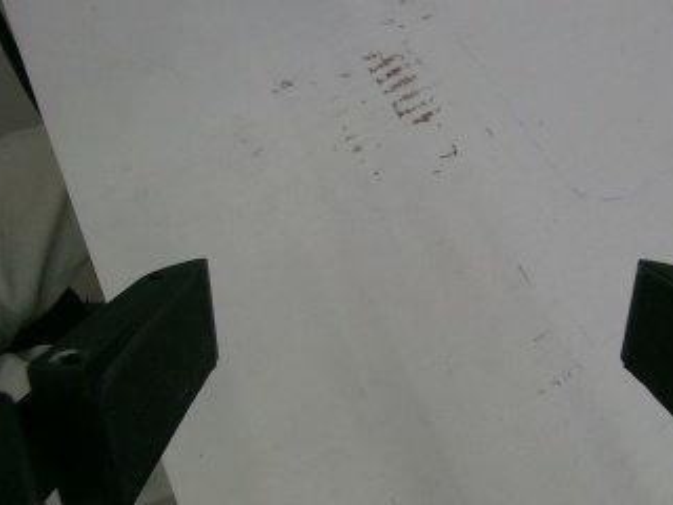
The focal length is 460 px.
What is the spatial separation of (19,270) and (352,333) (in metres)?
0.36

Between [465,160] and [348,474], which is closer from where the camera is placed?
[348,474]

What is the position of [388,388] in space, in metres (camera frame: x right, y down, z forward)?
(0.030, 0.078, 0.263)

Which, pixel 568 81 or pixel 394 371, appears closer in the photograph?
pixel 394 371

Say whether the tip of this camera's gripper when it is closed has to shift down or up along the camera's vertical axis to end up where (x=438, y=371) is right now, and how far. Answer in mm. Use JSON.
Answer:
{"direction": "down", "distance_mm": 64}

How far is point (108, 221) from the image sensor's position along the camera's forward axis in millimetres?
306

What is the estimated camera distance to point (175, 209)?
0.31 metres

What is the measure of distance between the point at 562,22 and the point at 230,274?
321 millimetres

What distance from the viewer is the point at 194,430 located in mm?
261

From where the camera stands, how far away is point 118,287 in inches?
11.46

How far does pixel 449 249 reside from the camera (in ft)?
0.95

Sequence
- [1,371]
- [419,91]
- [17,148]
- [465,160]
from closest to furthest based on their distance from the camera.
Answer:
[465,160], [419,91], [1,371], [17,148]

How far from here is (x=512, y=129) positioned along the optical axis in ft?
1.04

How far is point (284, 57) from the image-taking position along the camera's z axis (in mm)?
344

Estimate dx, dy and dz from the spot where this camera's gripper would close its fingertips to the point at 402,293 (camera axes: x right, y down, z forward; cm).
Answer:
(2.3, 1.9, 17.0)

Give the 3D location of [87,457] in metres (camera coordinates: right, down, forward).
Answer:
(-0.033, 0.027, 0.064)

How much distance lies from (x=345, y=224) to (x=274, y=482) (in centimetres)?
15.6

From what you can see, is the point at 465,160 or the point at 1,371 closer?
the point at 465,160

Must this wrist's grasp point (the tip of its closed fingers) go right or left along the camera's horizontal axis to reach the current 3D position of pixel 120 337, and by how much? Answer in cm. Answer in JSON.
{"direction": "left", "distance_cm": 4.9}

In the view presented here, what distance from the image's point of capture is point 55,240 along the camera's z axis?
0.47 m

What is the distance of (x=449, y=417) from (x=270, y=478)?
0.10 metres

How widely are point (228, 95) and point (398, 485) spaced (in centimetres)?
27.8

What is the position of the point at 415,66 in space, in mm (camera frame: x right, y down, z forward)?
(59, -140, 338)

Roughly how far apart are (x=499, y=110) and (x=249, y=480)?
290 millimetres

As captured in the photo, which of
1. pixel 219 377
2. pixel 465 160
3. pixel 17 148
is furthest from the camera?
pixel 17 148

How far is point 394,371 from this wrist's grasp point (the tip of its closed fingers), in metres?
0.17

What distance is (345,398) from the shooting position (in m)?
0.26
